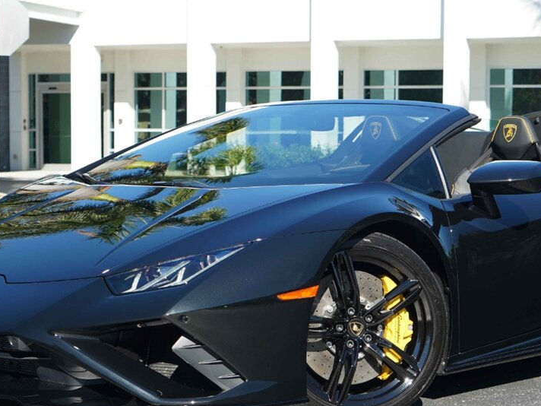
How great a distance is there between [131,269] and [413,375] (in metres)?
1.27

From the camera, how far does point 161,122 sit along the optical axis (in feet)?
126

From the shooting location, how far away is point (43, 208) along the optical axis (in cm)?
533

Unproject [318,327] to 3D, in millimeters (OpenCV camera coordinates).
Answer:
(180, 464, 4766)

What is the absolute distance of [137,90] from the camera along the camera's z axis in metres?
38.7

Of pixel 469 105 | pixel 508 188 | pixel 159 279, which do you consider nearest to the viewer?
pixel 159 279

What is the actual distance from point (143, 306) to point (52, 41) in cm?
3309

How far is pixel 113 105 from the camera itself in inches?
1532

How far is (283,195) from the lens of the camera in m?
4.96

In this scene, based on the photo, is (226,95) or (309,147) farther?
(226,95)

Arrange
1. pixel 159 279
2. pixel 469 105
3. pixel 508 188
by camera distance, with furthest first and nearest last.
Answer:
pixel 469 105 → pixel 508 188 → pixel 159 279

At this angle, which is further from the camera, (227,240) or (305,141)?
(305,141)

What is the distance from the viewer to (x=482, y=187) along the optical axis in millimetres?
5334

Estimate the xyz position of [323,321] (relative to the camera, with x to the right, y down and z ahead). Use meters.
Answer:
(0.20, 0.44, 4.77)

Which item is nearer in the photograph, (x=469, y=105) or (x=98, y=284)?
(x=98, y=284)

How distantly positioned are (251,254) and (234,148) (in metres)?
1.28

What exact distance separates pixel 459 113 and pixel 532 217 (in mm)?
604

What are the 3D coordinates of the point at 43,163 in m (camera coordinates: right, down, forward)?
(-7.13, -1.25, 40.68)

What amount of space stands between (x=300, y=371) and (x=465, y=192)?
1.32 meters

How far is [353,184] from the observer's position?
16.8 ft

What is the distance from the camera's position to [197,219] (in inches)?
188

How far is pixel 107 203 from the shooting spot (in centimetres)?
523

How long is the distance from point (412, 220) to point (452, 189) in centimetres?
46
